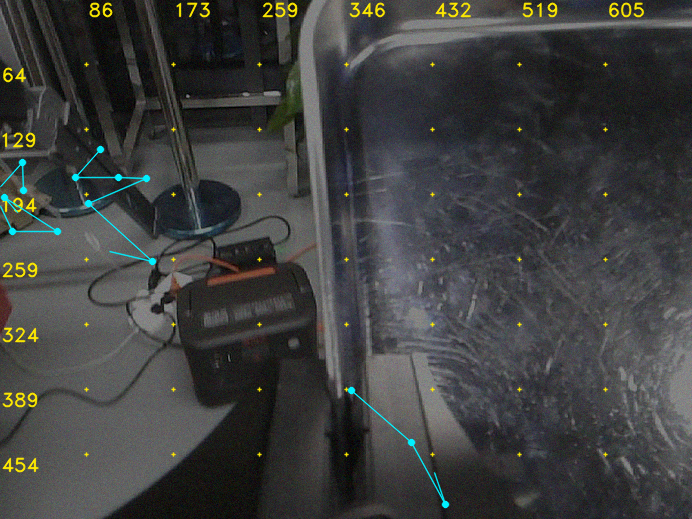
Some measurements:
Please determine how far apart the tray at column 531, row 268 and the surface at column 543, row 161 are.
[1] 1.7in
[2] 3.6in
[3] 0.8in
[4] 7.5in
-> [1]
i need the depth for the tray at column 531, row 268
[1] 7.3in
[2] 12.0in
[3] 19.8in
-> [1]
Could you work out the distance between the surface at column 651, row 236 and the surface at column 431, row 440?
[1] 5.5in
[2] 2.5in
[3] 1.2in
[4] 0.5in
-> [1]
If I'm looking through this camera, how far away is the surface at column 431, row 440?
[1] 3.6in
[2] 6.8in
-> [1]
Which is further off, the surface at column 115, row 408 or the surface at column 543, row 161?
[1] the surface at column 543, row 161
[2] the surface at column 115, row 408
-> [2]
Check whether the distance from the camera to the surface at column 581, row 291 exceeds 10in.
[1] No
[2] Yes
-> [1]
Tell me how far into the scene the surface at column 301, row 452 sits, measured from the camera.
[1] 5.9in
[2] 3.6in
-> [2]
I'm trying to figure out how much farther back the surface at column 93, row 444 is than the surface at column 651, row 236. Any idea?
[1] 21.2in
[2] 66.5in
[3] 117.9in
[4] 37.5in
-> [4]
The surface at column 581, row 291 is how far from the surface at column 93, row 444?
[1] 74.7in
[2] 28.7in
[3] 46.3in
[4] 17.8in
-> [3]
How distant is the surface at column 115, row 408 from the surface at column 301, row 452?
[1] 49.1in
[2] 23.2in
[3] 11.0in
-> [1]
